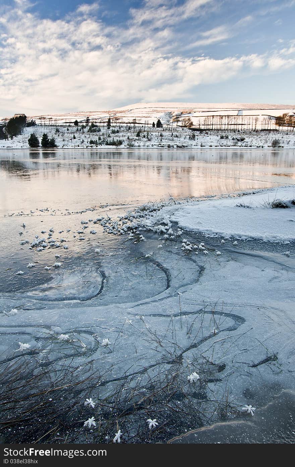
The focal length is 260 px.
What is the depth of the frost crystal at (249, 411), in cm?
188.2
